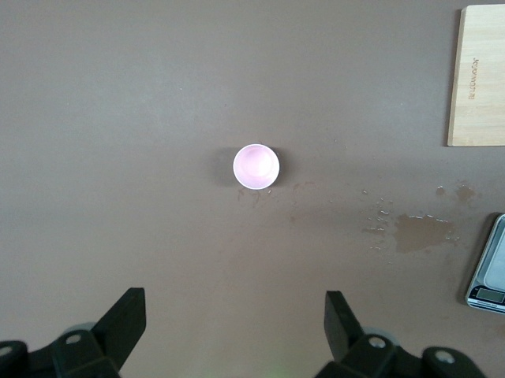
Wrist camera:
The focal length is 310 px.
1. Suppose you drive the end effector forward by 60 cm. Would you still come up short of the pink cup?
no
2. Going by the picture from the wrist, should the gripper shift up or shift down to point at the pink cup?
Up, as the camera sees it.
3. Is the pink cup sitting left or right of the fingertips?
Confirmed: right.
